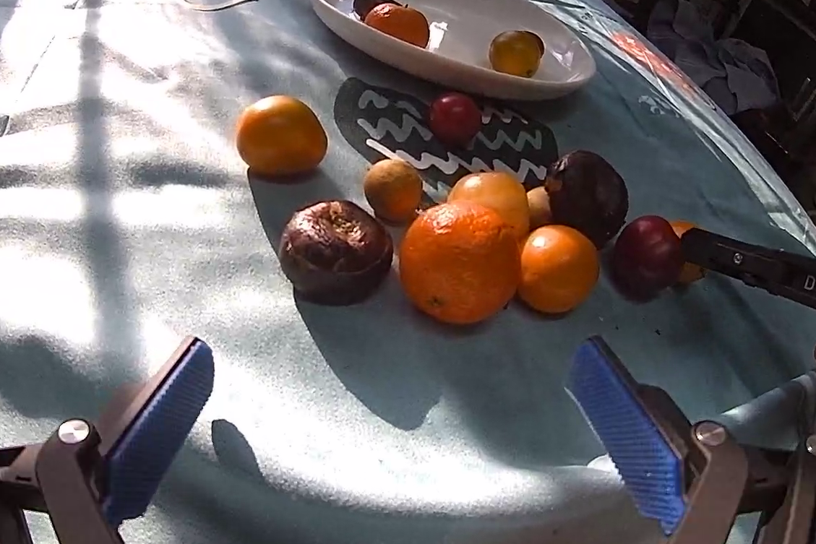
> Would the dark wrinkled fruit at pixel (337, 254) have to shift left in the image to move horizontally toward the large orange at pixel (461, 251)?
No.
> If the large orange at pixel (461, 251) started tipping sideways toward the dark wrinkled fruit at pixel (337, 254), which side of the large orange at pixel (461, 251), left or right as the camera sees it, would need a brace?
Left.
